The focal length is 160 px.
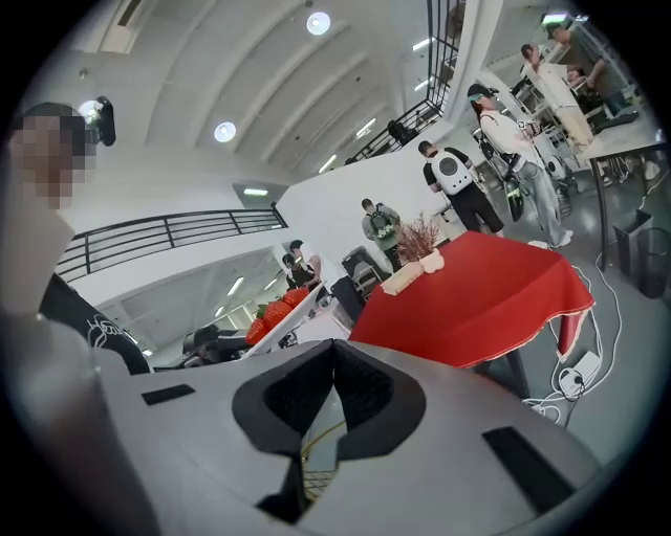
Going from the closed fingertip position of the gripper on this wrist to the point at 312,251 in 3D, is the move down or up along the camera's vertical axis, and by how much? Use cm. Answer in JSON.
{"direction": "up", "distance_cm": 20.3}

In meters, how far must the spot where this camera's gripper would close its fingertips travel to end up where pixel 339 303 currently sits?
1.701

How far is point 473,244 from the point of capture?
21.68 inches

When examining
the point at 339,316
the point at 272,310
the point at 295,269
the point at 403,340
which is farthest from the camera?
the point at 295,269

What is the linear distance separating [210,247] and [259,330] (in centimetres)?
320.2

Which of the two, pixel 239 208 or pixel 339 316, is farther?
pixel 239 208

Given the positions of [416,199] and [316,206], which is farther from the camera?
[316,206]

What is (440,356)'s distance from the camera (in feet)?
0.993

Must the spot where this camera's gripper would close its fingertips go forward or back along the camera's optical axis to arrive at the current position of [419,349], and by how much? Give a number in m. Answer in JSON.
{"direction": "forward", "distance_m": 0.221}

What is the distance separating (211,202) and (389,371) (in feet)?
14.462

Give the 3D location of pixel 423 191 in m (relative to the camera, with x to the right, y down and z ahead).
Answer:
(1.764, -1.497, 2.788)

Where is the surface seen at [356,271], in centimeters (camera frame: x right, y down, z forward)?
(39.4, 12.5, 290.4)

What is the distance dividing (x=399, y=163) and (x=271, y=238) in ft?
11.123

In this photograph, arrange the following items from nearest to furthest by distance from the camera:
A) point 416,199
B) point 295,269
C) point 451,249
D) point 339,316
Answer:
point 451,249
point 339,316
point 295,269
point 416,199

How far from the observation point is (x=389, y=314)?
1.853 ft

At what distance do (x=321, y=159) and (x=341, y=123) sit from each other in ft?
4.926

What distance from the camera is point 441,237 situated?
2837 millimetres

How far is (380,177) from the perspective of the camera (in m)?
3.079

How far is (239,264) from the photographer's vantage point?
3600 millimetres

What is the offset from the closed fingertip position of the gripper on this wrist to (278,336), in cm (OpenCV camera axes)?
(-5.1, 2.0, 4.1)

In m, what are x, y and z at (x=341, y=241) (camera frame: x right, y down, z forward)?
(0.130, -0.554, 3.656)

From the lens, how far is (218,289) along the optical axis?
369.4 cm

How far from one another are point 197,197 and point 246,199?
4.807 feet

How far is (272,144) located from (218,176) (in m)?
2.117

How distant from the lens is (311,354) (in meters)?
0.085

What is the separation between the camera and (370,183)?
3.169 metres

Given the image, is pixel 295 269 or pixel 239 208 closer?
pixel 295 269
